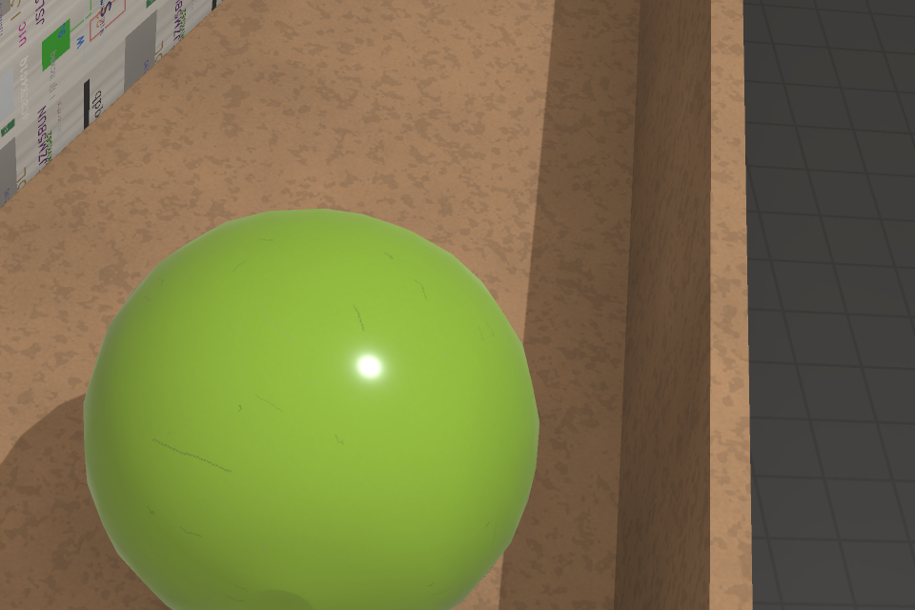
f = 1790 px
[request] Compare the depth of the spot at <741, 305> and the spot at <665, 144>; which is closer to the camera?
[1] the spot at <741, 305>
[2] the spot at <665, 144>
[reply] [1]
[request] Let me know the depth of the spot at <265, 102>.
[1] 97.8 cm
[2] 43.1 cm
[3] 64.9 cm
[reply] [2]
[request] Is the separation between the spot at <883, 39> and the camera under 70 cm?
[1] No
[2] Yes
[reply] [2]
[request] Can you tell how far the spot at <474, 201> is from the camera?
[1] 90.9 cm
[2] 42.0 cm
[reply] [2]
